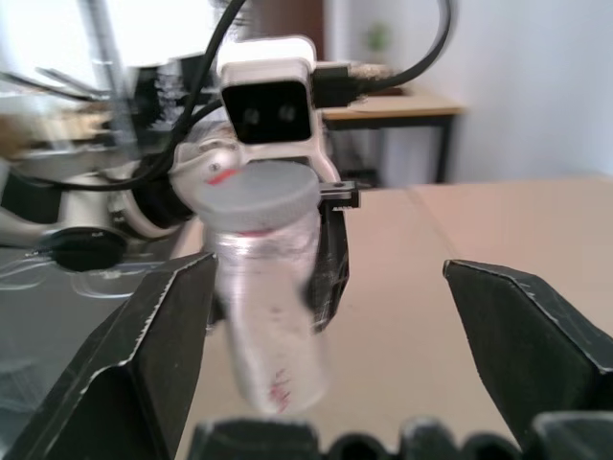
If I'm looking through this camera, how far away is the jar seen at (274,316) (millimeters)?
153 mm

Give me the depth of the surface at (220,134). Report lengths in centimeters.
26.2 cm

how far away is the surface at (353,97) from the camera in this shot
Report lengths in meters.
0.183 m

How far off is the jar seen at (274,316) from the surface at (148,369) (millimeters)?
93 mm

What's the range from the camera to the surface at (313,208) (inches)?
5.9 in

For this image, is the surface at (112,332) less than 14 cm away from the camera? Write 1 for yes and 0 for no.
1

